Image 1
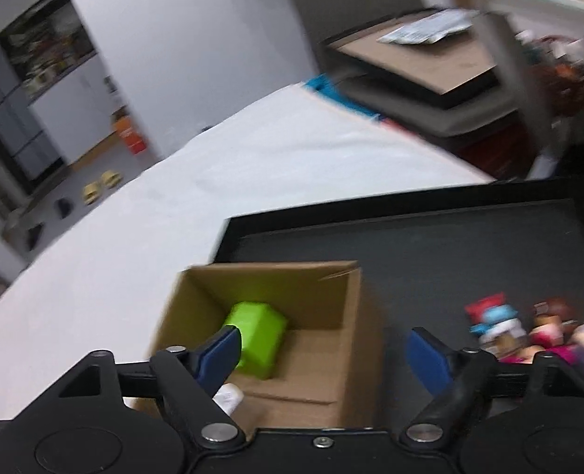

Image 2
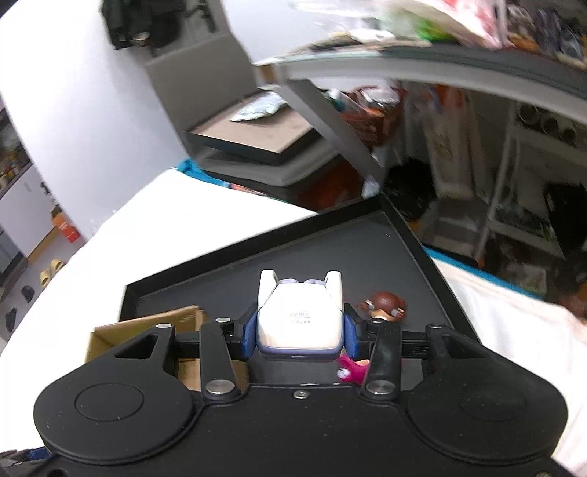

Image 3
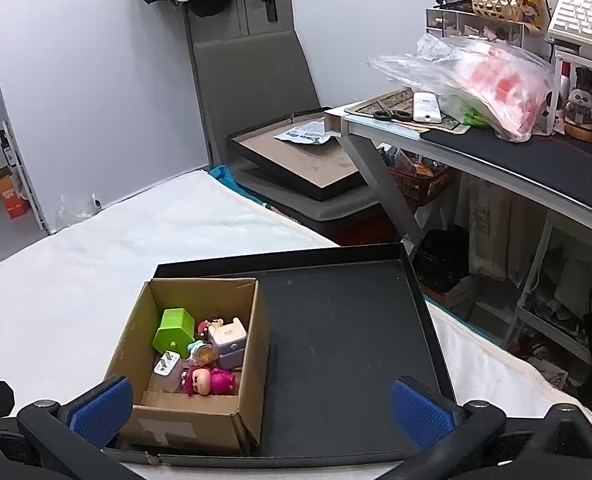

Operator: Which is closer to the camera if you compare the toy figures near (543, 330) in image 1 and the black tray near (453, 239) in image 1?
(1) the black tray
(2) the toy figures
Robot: 2
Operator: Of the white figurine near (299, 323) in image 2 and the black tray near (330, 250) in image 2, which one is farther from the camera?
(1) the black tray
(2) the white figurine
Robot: 1
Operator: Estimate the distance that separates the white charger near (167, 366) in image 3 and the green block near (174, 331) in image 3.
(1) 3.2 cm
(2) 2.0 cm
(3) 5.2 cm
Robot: 3
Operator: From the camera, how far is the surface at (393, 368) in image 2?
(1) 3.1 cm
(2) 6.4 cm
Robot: 2
